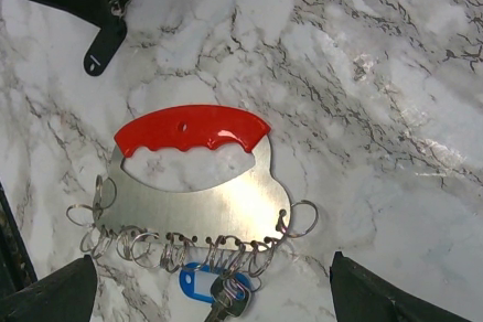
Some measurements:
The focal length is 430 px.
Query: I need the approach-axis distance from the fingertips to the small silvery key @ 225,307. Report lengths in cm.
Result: 3.8
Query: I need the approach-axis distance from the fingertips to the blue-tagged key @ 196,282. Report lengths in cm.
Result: 5.5
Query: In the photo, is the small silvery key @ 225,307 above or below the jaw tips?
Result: below
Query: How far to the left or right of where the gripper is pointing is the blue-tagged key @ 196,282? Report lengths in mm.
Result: 14 to the left
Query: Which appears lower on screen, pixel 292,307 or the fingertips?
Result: pixel 292,307
